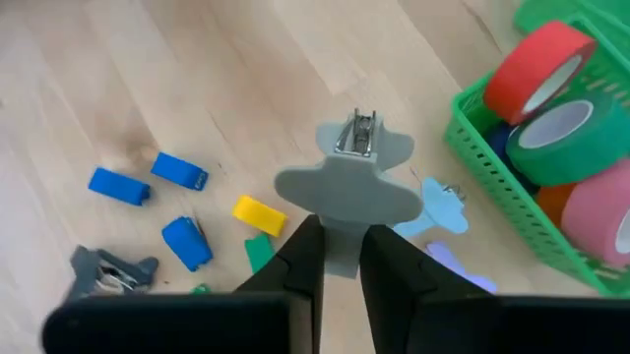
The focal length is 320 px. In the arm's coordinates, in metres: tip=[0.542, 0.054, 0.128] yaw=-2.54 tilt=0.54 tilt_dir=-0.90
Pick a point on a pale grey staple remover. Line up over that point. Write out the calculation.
Pale grey staple remover: pixel (346, 195)
Where the gripper would land: (344, 231)
Offset right in the picture ≈ -0.001 m
Offset up in the picture ≈ 0.009 m
Picture right, in the arm's axes = (cos(yaw), sin(yaw)) = (cos(-2.54), sin(-2.54)) = (-0.824, -0.566)
Picture up, in the arm's axes = (-sin(yaw), cos(yaw)) = (0.566, -0.824)
Move = offset right × picture right + offset up × picture up = -0.001 × (-0.824, -0.566) + 0.009 × (0.566, -0.824) = (0.006, -0.007) m
Goal = tip + move = (0.542, 0.054) + (0.006, -0.007) = (0.548, 0.047) m
Length of the move = √(0.006² + (-0.007)²) = 0.009 m
Already lined up (within 0.02 m)? 0.009 < 0.02, so yes
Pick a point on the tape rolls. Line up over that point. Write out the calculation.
Tape rolls: pixel (553, 112)
Where the gripper would land: (344, 231)
Offset right in the picture ≈ 0.141 m
Offset up in the picture ≈ 0.079 m
Picture right, in the arm's axes = (cos(yaw), sin(yaw)) = (cos(-2.54), sin(-2.54)) = (-0.824, -0.566)
Picture up, in the arm's axes = (-sin(yaw), cos(yaw)) = (0.566, -0.824)
Move = offset right × picture right + offset up × picture up = 0.141 × (-0.824, -0.566) + 0.079 × (0.566, -0.824) = (-0.071, -0.145) m
Goal = tip + move = (0.542, 0.054) + (-0.071, -0.145) = (0.471, -0.091) m
Length of the move = √((-0.071)² + (-0.145)²) = 0.161 m
Already lined up (within 0.02 m)? 0.161 ≥ 0.02, so no
